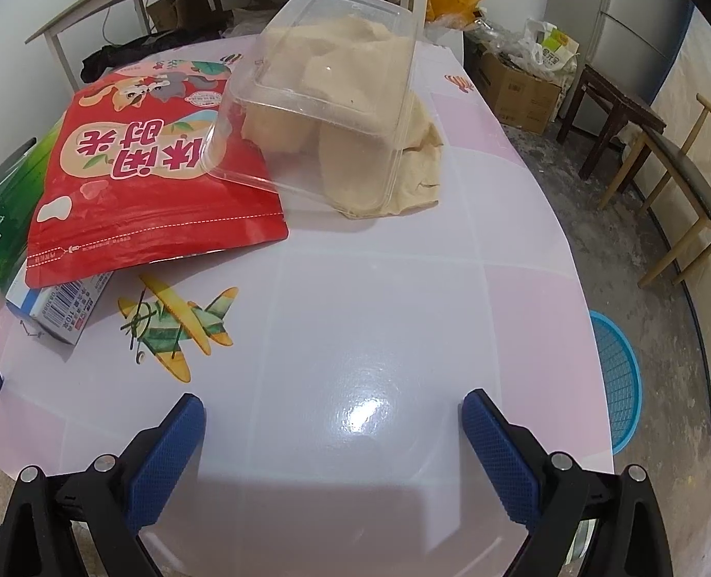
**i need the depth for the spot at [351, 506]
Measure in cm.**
roughly 9.2 cm

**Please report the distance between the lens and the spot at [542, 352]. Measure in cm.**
roughly 12.6 cm

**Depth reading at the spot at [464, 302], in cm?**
roughly 13.7 cm

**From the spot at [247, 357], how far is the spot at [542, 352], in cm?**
roughly 13.1 cm

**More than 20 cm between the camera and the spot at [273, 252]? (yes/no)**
no

